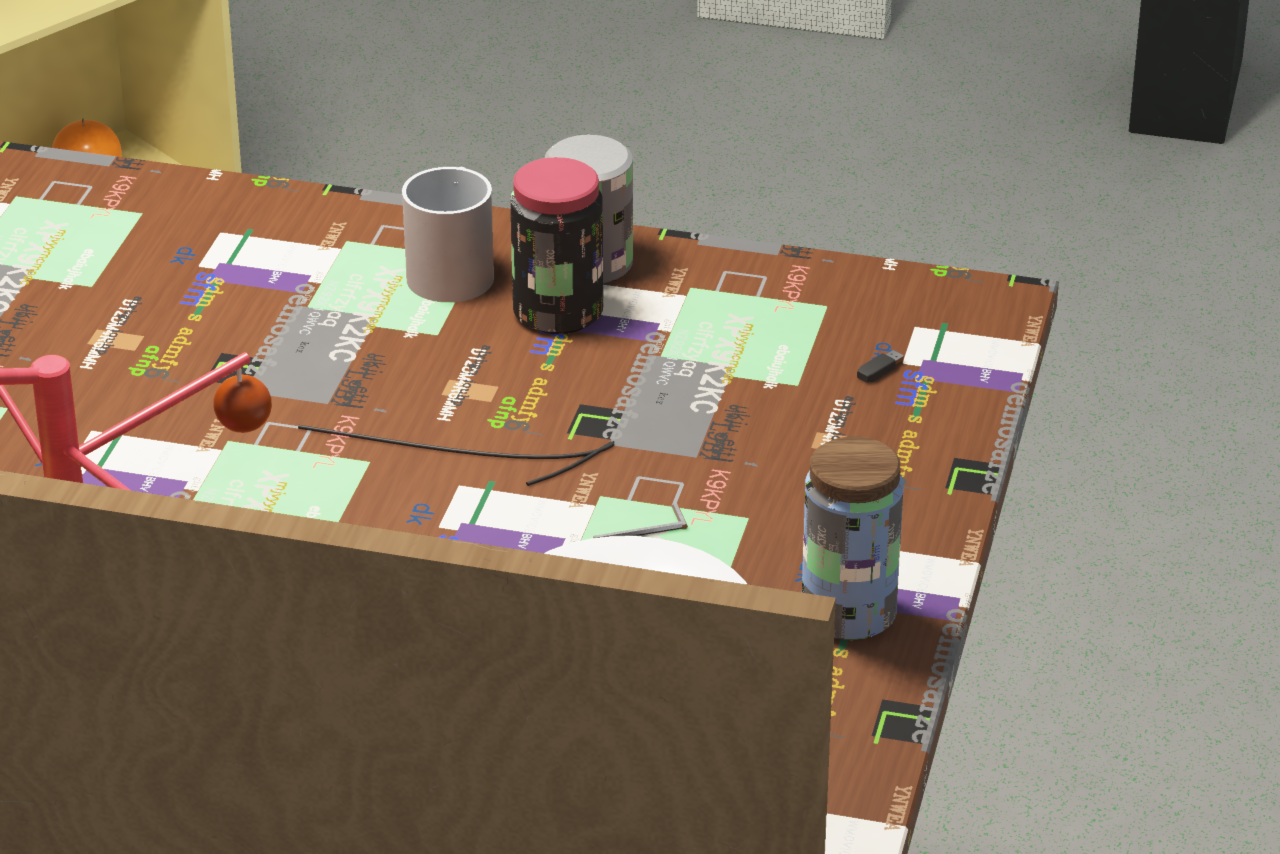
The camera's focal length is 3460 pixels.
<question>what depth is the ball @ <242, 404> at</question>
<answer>About 2.53 m.</answer>
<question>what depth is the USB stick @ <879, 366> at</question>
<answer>About 2.83 m.</answer>
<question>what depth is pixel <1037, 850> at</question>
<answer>About 3.64 m.</answer>
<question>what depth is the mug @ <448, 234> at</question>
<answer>About 2.88 m.</answer>
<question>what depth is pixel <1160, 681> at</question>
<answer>About 3.87 m.</answer>
